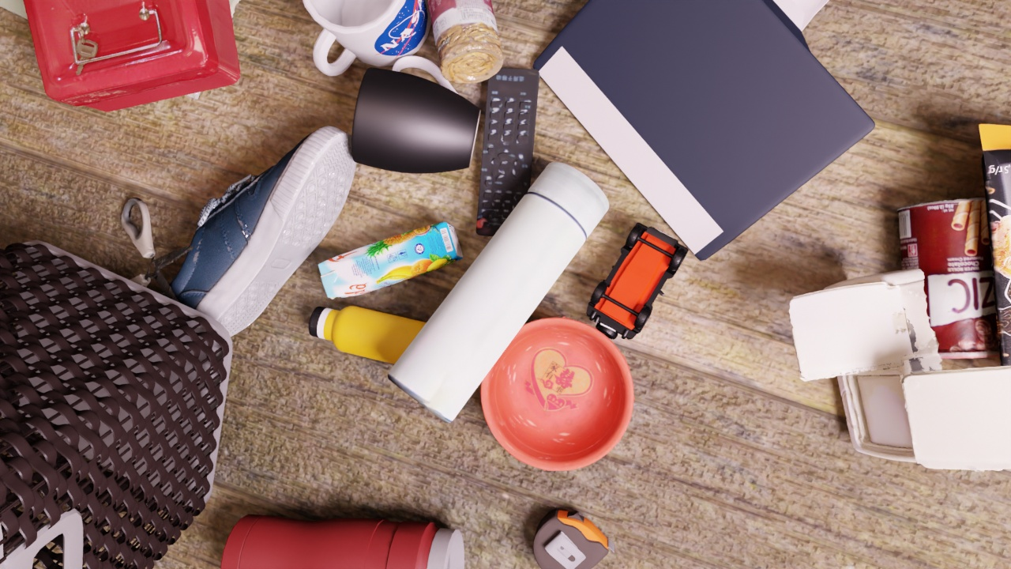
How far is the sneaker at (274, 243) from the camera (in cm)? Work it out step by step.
Edges: (340, 130), (193, 308)
Real span across the view: about 20.9 cm
Span in pixels = sqrt((340 - 193)^2 + (308 - 130)^2) = 231 px
Focal length: about 720 px
Distance = focal length * real span / span in pixels = 720 * 20.9 / 231 = 65.1 cm
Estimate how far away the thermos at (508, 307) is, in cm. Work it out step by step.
Edges: (585, 175), (418, 401)
Real span across the view: about 23.4 cm
Span in pixels = sqrt((585 - 418)^2 + (401 - 175)^2) = 281 px
Distance = focal length * real span / span in pixels = 720 * 23.4 / 281 = 60.0 cm
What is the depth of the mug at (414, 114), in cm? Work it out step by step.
Edges: (354, 114), (476, 135)
Real span across the view: about 11.0 cm
Span in pixels = sqrt((476 - 354)^2 + (135 - 114)^2) = 124 px
Distance = focal length * real span / span in pixels = 720 * 11.0 / 124 = 63.9 cm
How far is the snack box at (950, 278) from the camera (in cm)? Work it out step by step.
Edges: (941, 200), (957, 358)
Real span across the view: about 12.6 cm
Span in pixels = sqrt((957 - 941)^2 + (358 - 200)^2) = 159 px
Distance = focal length * real span / span in pixels = 720 * 12.6 / 159 = 57.1 cm
